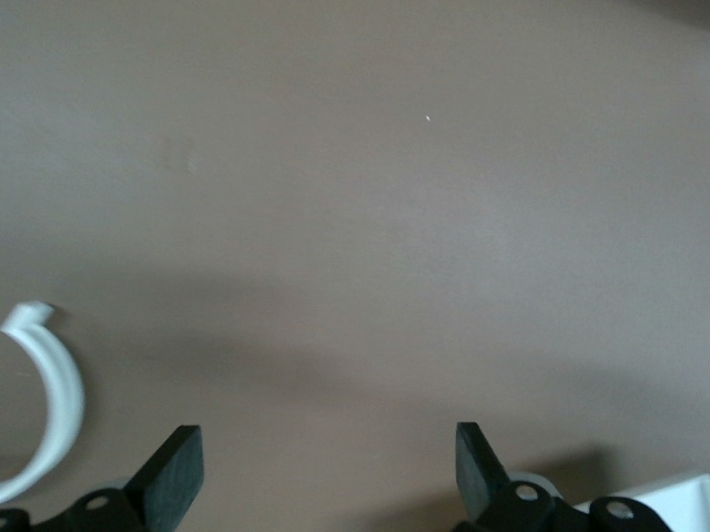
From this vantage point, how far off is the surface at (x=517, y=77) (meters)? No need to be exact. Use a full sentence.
Seen from the camera, the surface at (x=517, y=77) lies at a depth of 0.38 meters.
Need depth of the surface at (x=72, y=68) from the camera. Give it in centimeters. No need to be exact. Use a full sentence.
Measured from the camera, the surface at (x=72, y=68) is 34 centimeters away.
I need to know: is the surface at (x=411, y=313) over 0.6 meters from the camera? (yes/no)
No
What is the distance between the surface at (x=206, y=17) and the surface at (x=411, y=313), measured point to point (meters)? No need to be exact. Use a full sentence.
As the crow flies, the surface at (x=206, y=17) to the surface at (x=411, y=313) is 0.30 meters.
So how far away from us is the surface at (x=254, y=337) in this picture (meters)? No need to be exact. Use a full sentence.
The surface at (x=254, y=337) has a depth from the camera of 0.37 meters.
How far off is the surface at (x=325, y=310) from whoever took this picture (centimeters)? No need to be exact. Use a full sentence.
The surface at (x=325, y=310) has a depth from the camera of 37 centimeters.
